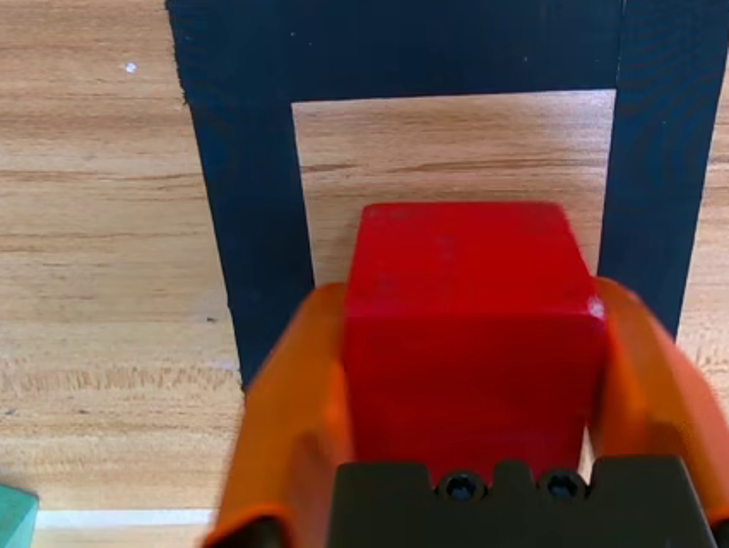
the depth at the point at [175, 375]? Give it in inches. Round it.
It's roughly 7 in from the lens.
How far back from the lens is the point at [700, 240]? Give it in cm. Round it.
Roughly 14 cm from the viewpoint.
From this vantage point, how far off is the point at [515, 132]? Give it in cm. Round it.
It's about 13 cm away.
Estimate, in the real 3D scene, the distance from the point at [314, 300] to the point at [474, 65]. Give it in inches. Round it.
It's about 2 in.
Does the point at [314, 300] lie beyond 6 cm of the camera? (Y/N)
Y
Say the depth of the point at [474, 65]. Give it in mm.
The depth is 125 mm.
